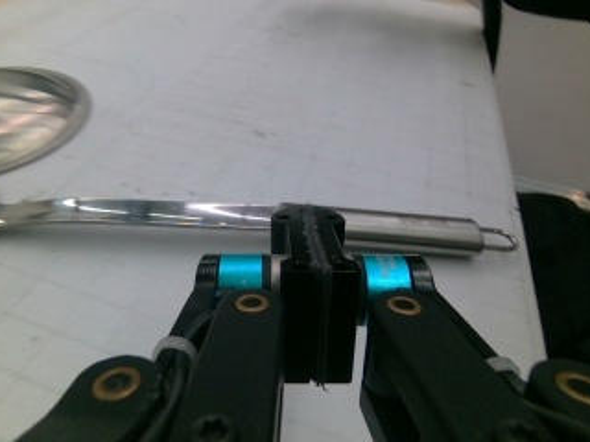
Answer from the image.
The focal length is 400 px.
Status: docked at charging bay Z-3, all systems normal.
Tell me the distance between the camera and the spatula handle seen at (179,214). Use centimeters.
Answer:
19.3cm
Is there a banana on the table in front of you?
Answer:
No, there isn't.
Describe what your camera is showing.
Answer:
A black gripper with bright blue parts is in front of a long metal utensil with a hanging loop, lying on a white table with part of a round metal object at the left.
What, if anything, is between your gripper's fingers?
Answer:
Nothing visible; the fingers look closed together.
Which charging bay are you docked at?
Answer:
I am docked at charging bay Z-3.
